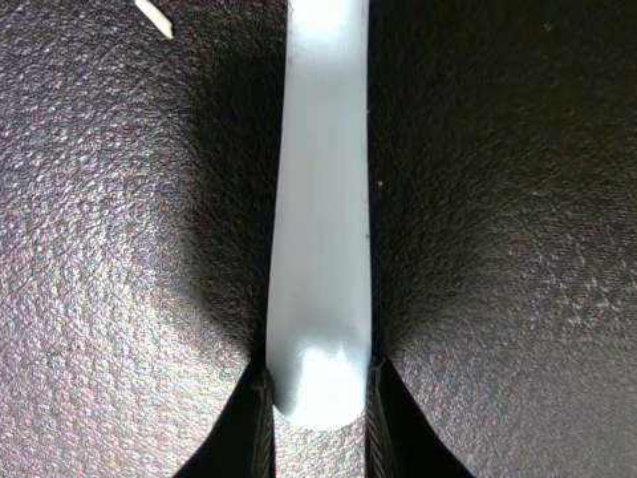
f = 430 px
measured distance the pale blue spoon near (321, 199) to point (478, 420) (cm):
7
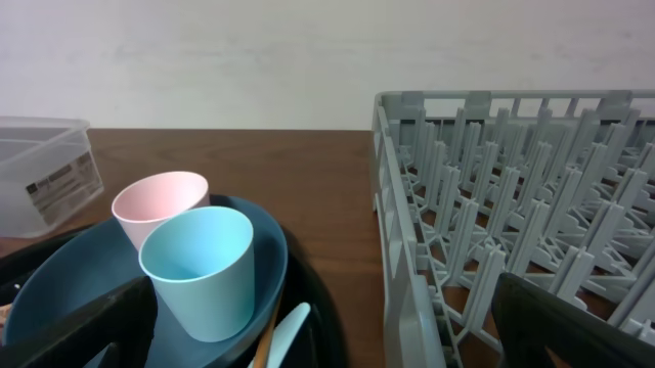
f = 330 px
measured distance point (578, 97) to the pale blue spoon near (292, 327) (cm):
48
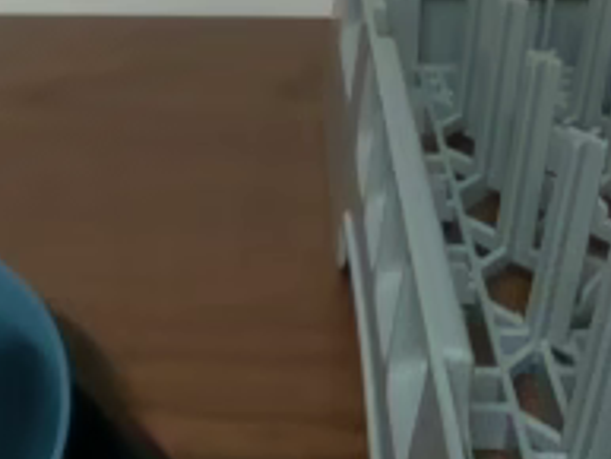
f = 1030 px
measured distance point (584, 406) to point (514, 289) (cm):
9
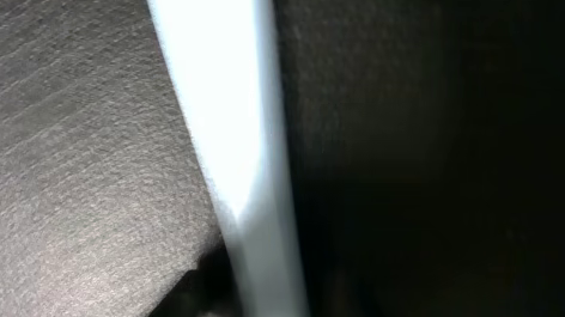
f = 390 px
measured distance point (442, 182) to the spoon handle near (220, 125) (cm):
5
